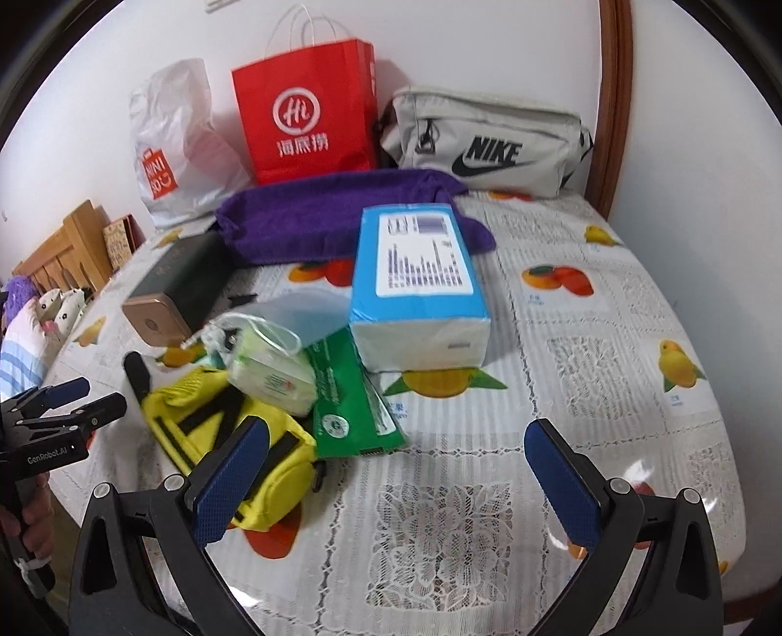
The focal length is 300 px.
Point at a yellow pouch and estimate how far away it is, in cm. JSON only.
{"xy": [191, 416], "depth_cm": 14.3}
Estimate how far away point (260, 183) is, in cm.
48.7
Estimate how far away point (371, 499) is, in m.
0.158
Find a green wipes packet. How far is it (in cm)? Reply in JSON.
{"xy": [351, 418], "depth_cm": 18.1}
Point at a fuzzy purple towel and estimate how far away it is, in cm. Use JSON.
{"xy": [302, 219], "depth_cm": 39.6}
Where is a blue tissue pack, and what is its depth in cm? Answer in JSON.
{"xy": [419, 314], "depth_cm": 18.1}
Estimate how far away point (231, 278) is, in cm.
31.8
